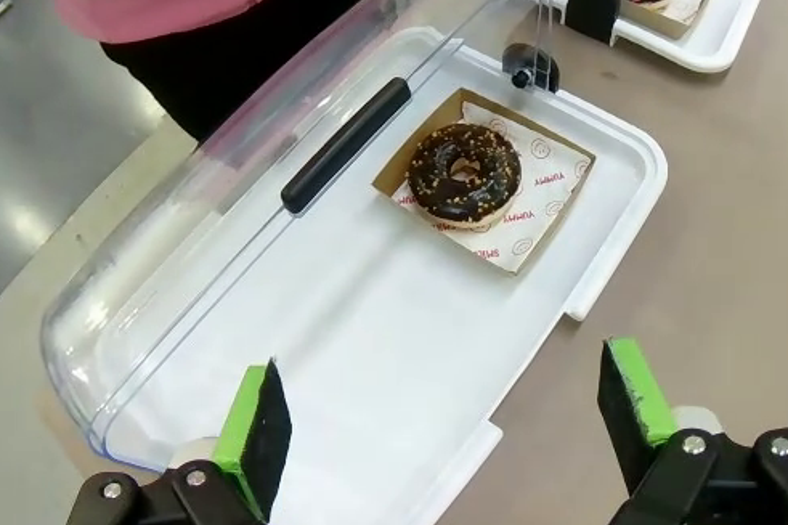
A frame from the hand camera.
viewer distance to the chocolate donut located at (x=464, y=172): 480 millimeters.
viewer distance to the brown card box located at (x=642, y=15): 565 millimeters.
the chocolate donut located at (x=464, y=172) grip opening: 91 millimeters.
